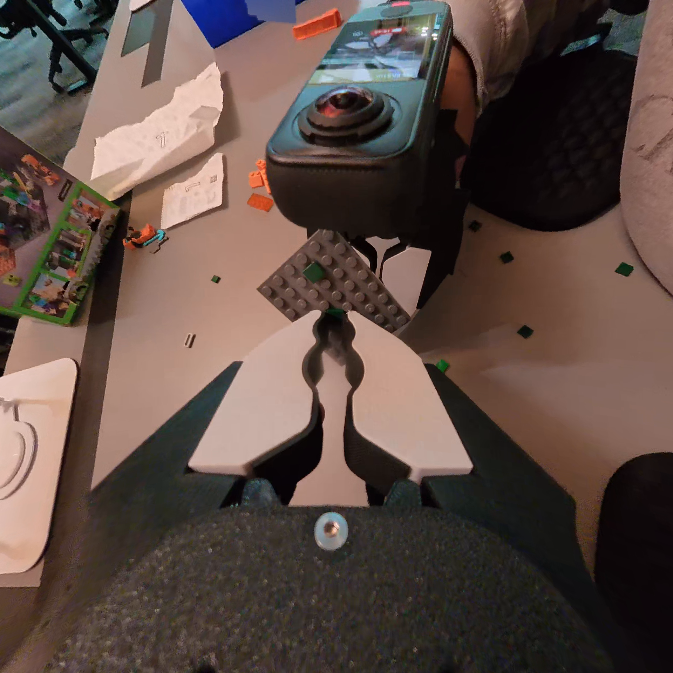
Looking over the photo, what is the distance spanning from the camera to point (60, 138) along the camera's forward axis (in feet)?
7.368

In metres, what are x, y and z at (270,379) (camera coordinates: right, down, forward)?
(-0.020, 0.013, 0.087)

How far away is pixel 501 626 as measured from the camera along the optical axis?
0.130 feet

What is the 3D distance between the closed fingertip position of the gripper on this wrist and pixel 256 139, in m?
0.379

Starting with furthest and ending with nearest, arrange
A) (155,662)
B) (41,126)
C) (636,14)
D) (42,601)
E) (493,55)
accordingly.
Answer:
(41,126) → (636,14) → (42,601) → (493,55) → (155,662)

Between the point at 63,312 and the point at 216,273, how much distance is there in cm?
21.8

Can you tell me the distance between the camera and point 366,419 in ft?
0.245

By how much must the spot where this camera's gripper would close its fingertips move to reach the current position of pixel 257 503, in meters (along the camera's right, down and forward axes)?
(-0.015, 0.042, -0.088)

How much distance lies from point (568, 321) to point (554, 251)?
0.062 meters

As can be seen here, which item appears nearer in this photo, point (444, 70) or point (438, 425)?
point (438, 425)

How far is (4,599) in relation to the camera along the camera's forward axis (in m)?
0.286

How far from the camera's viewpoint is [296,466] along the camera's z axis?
7.1 cm

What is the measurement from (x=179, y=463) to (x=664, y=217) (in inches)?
11.67

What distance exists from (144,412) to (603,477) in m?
0.403

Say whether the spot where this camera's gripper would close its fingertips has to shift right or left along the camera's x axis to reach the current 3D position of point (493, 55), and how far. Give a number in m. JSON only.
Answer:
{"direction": "right", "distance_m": 0.102}

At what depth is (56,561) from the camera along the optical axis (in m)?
0.282

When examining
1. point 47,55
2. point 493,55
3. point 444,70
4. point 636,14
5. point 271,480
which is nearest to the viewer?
point 271,480

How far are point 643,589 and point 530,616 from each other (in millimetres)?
205

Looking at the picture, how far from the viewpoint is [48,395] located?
352 millimetres

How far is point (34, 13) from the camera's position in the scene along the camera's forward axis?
195.7cm

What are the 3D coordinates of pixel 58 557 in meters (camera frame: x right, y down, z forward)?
(-0.278, 0.222, 0.283)

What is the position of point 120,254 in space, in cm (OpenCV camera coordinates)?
(-30.8, -11.7, 40.3)

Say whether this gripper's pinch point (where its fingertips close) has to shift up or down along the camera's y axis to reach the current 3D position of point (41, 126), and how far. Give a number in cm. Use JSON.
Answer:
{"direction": "up", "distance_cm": 178.7}

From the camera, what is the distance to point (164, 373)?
316 mm

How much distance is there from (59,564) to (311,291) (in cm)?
38.8

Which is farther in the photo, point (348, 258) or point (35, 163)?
point (35, 163)

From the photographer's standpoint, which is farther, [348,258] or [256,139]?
[256,139]
